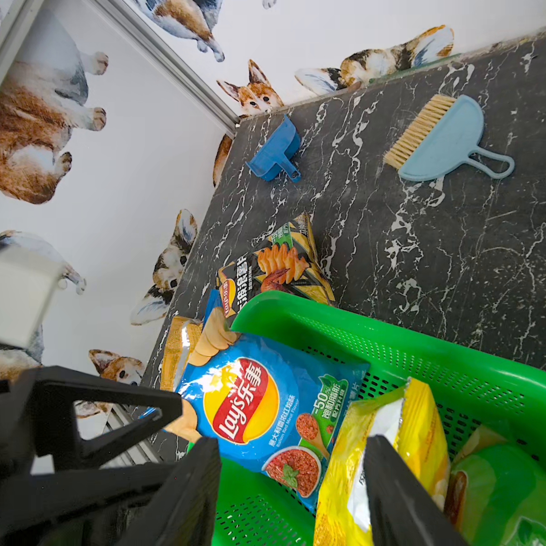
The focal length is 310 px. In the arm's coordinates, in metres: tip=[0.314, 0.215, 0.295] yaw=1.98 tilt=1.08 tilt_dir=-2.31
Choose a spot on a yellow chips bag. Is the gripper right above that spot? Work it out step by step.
Yellow chips bag: at (401, 416)
Spot straight below the gripper: (460, 449)
Offset right in the picture ≈ 0.005 m, ignoring height (the point only appears left of the landing spot because of the viewpoint)
Offset up in the picture ≈ 0.015 m
Picture right, in the arm's axes = (cos(yaw), sin(yaw)) = (cos(1.98), sin(1.98)) = (-0.398, 0.917)
Picture up, in the arm's axes = (-sin(yaw), cos(yaw)) = (-0.917, -0.398)
Move = offset right × picture right + offset up × picture up = 0.005 × (-0.398, 0.917) + 0.015 × (-0.917, -0.398) = (-0.016, -0.001) m
Goal = tip + move = (0.314, 0.215) + (-0.016, -0.001) = (0.298, 0.214) m
Distance to move = √((-0.016)² + (-0.001)²) = 0.016 m
Lined up (within 0.02 m)? 0.016 < 0.02, so yes
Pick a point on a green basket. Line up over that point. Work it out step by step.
Green basket: at (492, 389)
Spot straight below the gripper: (460, 449)
Offset right in the picture ≈ 0.037 m
Offset up in the picture ≈ 0.040 m
Picture right, in the arm's axes = (cos(yaw), sin(yaw)) = (cos(1.98), sin(1.98)) = (-0.398, 0.917)
Picture up, in the arm's axes = (-sin(yaw), cos(yaw)) = (-0.917, -0.398)
Move = offset right × picture right + offset up × picture up = 0.037 × (-0.398, 0.917) + 0.040 × (-0.917, -0.398) = (-0.051, 0.018) m
Goal = tip + move = (0.314, 0.215) + (-0.051, 0.018) = (0.263, 0.233) m
Distance to move = √((-0.051)² + 0.018²) = 0.054 m
Lined up before the move (within 0.02 m)? 0.054 ≥ 0.02, so no
